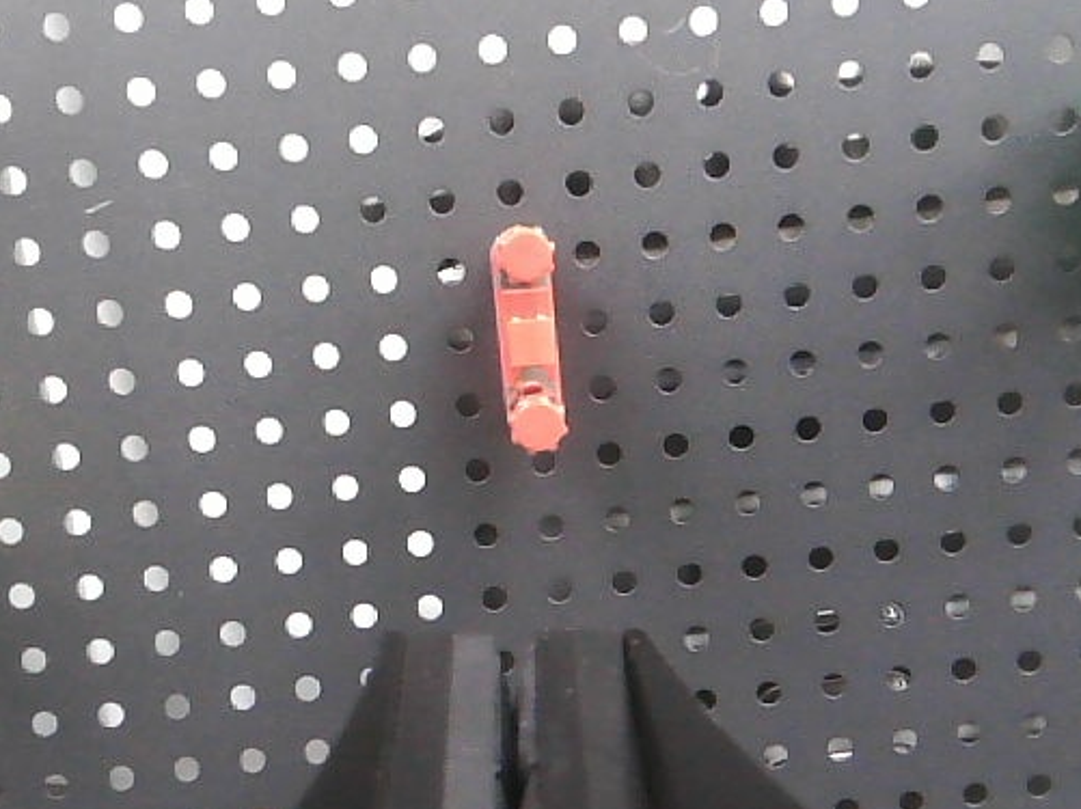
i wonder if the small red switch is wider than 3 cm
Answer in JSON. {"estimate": false}
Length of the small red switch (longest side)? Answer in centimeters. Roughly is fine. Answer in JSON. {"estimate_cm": 5}
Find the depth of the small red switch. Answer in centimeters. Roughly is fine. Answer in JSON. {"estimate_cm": 24}
